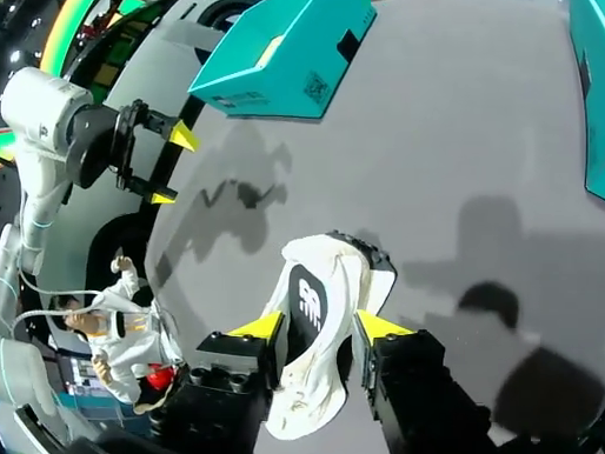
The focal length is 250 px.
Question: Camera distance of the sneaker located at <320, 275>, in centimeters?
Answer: ~20.6 cm.

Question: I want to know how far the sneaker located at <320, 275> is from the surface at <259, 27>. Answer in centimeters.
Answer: ~71.6 cm.

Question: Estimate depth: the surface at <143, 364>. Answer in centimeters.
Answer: ~101.7 cm.

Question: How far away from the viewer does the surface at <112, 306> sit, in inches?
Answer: ~39.9 in.

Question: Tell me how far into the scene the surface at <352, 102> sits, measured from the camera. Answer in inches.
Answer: ~13.9 in.

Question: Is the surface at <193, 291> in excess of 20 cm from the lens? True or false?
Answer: True.

